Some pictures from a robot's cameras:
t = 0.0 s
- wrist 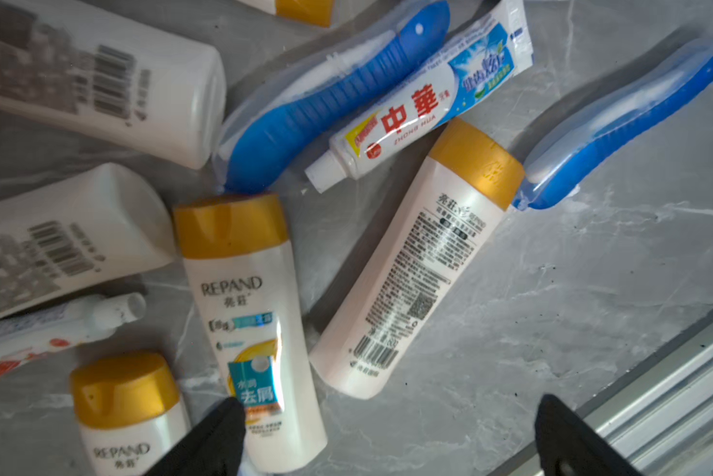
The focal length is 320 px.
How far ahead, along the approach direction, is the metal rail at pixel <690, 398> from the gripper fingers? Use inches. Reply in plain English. Still 3.3in.
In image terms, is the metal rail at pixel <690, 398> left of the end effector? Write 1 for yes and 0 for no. 0
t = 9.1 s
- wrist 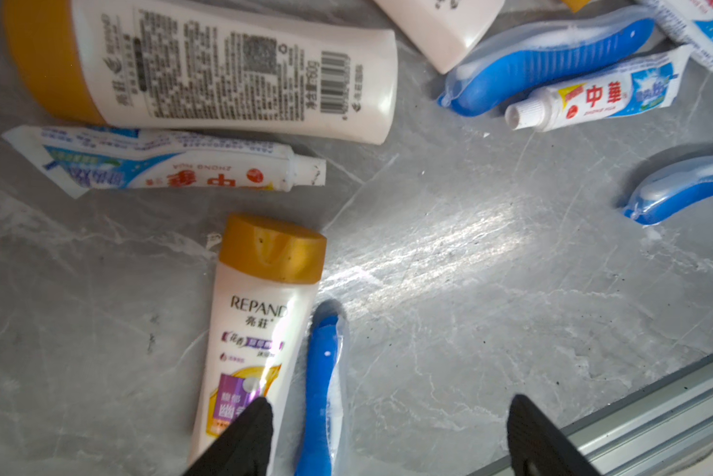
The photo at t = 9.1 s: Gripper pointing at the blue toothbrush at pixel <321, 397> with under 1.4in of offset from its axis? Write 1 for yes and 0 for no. 0
